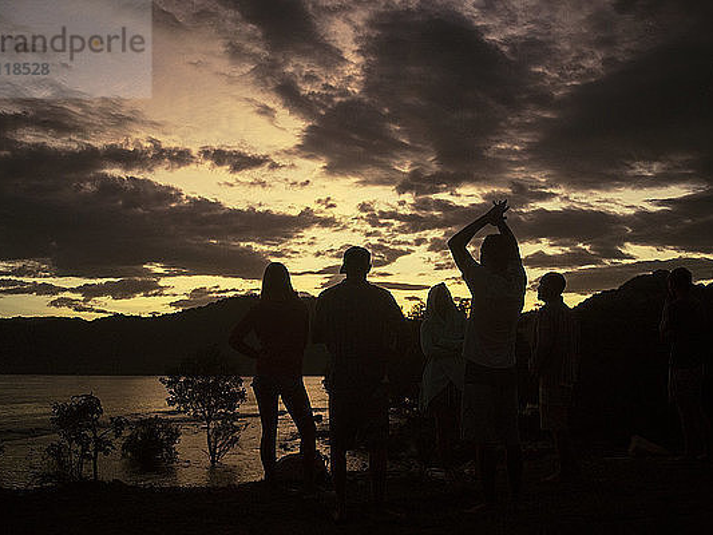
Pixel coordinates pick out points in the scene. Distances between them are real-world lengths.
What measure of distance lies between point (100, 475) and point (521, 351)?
20.2 m

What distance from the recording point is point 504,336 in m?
4.90

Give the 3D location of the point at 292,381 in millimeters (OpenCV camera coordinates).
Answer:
(-660, 1177, 6257)

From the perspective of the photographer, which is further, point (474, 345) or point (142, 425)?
point (142, 425)

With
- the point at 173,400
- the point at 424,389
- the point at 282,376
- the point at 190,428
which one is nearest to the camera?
the point at 282,376

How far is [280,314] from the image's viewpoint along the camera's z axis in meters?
6.31

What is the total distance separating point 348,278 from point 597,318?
54.1ft

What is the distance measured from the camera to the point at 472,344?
494 centimetres

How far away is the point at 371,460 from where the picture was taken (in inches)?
195

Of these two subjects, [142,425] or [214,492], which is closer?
[214,492]

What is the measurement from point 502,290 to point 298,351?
2454 mm

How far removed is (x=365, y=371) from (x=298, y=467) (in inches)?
170

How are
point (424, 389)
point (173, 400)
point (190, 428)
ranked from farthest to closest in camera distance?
point (190, 428) → point (173, 400) → point (424, 389)

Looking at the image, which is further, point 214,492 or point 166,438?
point 166,438

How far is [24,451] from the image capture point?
140ft

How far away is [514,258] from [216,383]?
86.5 feet

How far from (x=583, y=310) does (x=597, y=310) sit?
1.99 feet

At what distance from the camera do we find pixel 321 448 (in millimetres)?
30688

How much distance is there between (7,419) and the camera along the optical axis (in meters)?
72.1

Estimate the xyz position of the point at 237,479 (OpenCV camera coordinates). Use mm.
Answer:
(-4910, 8750, 25086)

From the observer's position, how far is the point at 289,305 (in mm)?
6389

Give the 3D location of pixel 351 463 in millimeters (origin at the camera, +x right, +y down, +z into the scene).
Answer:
(-195, 7117, 22107)

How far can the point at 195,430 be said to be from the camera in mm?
54730
